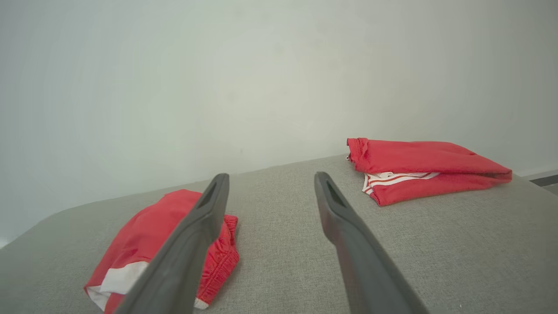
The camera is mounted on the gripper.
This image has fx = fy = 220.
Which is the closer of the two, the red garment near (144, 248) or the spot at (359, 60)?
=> the red garment near (144, 248)
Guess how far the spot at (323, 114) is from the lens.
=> approximately 59.5 cm
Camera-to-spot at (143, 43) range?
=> approximately 52.9 cm
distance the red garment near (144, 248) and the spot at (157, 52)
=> approximately 53.8 cm
